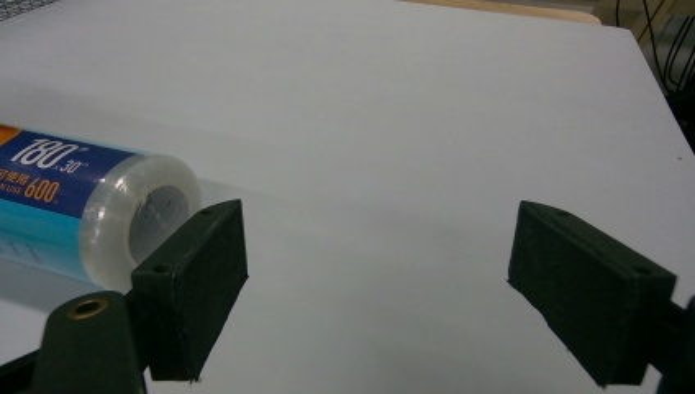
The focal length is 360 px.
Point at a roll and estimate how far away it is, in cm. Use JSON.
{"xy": [97, 201], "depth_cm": 11.3}
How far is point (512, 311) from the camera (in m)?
0.15
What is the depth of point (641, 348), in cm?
6.6
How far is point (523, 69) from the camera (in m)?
0.29
